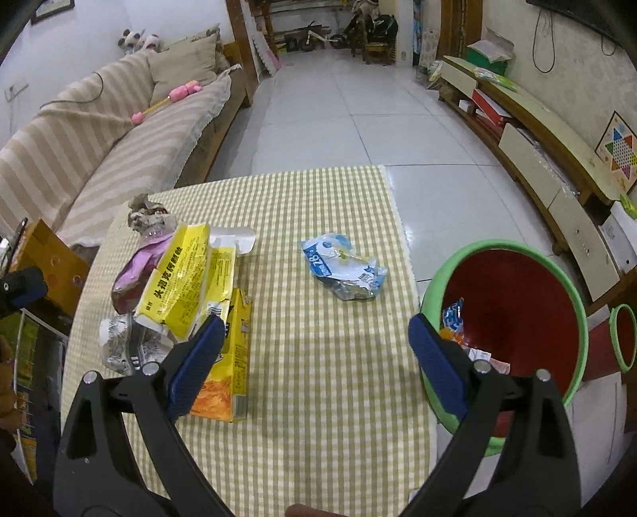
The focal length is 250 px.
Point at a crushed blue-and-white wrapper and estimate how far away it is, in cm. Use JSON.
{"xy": [352, 277], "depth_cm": 23.7}
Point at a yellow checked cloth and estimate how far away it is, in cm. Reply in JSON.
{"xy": [337, 431], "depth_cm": 17.9}
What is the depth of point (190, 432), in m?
0.178
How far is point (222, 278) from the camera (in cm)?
22.5
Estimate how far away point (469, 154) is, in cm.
110.5
